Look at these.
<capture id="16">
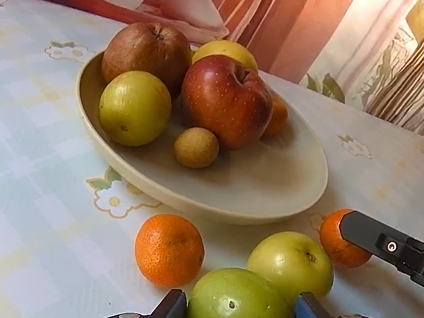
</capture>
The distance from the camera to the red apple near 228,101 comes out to 0.242 metres.
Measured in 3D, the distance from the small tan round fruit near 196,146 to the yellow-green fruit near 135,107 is 0.047 metres.
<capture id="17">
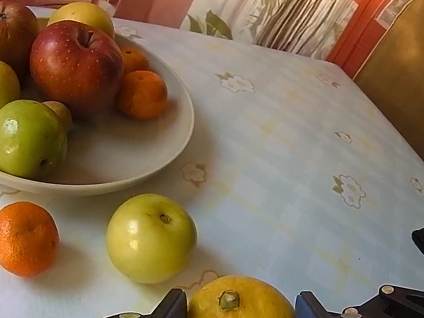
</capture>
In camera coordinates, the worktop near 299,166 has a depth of 0.349 metres.
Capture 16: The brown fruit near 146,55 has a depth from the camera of 0.241 metres.
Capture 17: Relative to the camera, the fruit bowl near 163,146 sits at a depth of 0.257 metres.
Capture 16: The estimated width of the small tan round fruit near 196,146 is 0.029 metres.
